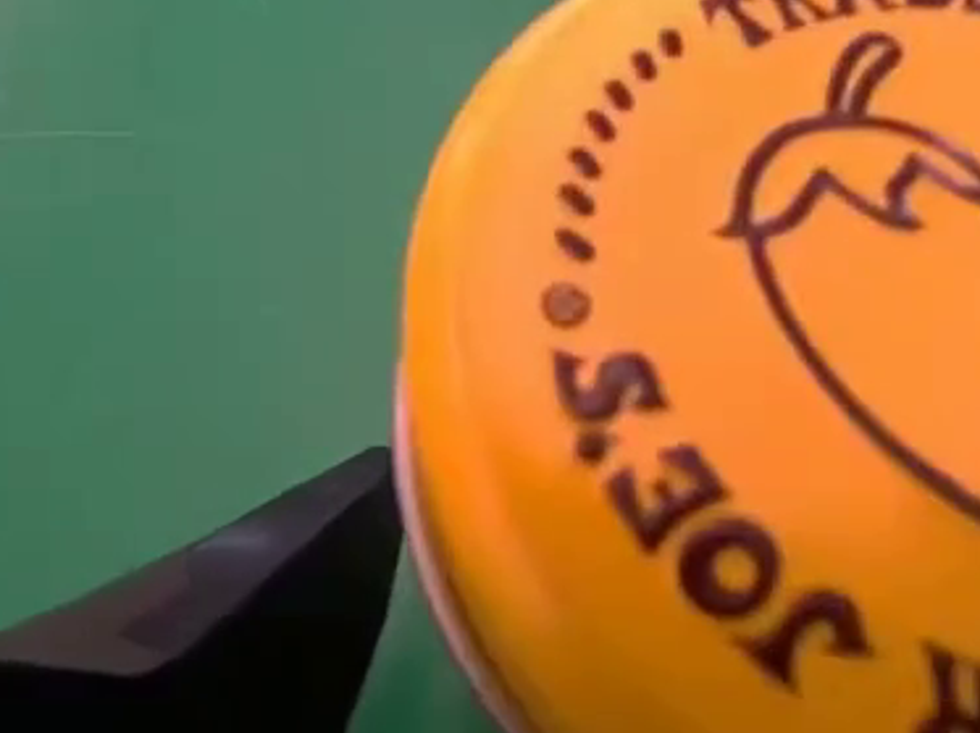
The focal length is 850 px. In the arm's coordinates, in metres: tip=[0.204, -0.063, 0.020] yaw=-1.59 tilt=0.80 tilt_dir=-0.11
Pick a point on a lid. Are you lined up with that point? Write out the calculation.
Lid: at (897, 332)
Spot straight below the gripper: (640, 487)
Error right in the image ≈ 0.011 m
Error up in the image ≈ -0.003 m
Image right, in the arm's axes = (cos(yaw), sin(yaw)) = (cos(-1.59), sin(-1.59)) = (-0.019, -1.000)
Image up, in the arm's axes = (-sin(yaw), cos(yaw)) = (1.000, -0.019)
Move = error right × image right + error up × image up = 0.011 × (-0.019, -1.000) + (-0.003) × (1.000, -0.019) = (-0.003, -0.011) m
Target = tip + move = (0.204, -0.063) + (-0.003, -0.011) = (0.201, -0.074) m
Length of the move = √((-0.003)² + (-0.011)²) = 0.011 m
Lined up (within 0.02 m)? 0.011 < 0.02, so yes
